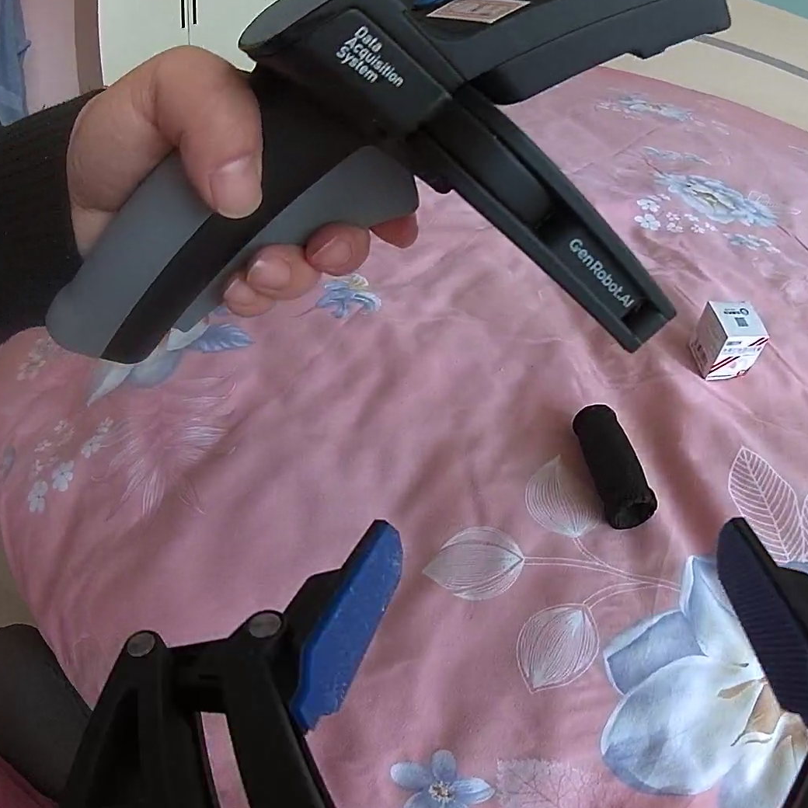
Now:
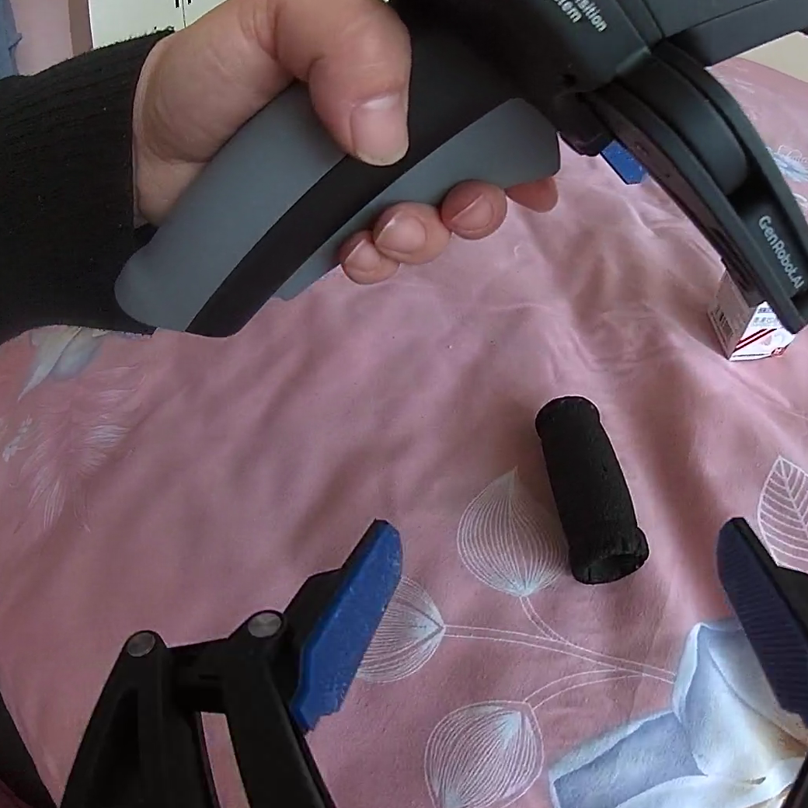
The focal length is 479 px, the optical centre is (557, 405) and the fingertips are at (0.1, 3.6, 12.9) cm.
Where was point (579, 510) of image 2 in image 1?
[608, 480]
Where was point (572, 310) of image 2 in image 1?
[588, 343]
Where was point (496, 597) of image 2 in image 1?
[557, 538]
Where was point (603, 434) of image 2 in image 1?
[620, 430]
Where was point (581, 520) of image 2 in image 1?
[610, 486]
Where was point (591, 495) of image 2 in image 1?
[615, 471]
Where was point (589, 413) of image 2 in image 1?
[610, 416]
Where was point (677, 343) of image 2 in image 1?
[667, 367]
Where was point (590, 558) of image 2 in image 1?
[618, 509]
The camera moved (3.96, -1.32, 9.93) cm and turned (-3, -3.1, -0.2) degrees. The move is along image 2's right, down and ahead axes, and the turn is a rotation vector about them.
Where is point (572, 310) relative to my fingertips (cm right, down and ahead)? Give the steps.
In image 1: (588, 343)
Lens distortion: small
With the camera's turn undone = (588, 343) rotated by (3, 3.1, 0.2) degrees = (615, 317)
Parallax in x = 615 - 572 = 43 px
Pixels from centre = 615 - 557 = 58 px
Depth = (focal length * move right - pixels from centre * move ahead) / parallax = (479 * 3.96 - 58 * 9.93) / 43 = (1896.84 - 575.94) / 43 = 1320.9 / 43 = 30.7 cm
Right of the camera = (x - centre x) * depth / focal length = (572 - 557) * 30.7 / 479 = 1.0 cm
Down from the camera = (y - centre y) * depth / focal length = (310 - 405) * 30.7 / 479 = -6.1 cm
Offset = (right, down, depth) - fingertips = (1.0, -6.1, 30.7) - (0.1, 3.6, 12.9) = (0.9, -9.7, 17.8) cm
If I closed now, would that point be between the fingertips? no
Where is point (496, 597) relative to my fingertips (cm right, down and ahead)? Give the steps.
In image 1: (557, 538)
Lens distortion: small
With the camera's turn undone = (557, 538) rotated by (3, 3.1, 0.2) degrees = (582, 512)
Parallax in x = 582 - 496 = 86 px
Pixels from centre = 582 - 557 = 25 px
Depth = (focal length * move right - pixels from centre * move ahead) / parallax = (479 * 3.96 - 25 * 9.93) / 86 = (1896.84 - 248.25) / 86 = 1648.59 / 86 = 19.2 cm
Right of the camera ≈ -2.6 cm
Down from the camera ≈ 8.2 cm
Offset = (right, down, depth) - fingertips = (-2.6, 8.2, 19.2) - (0.1, 3.6, 12.9) = (-2.7, 4.6, 6.3) cm
If I closed now, would that point be between the fingertips? no
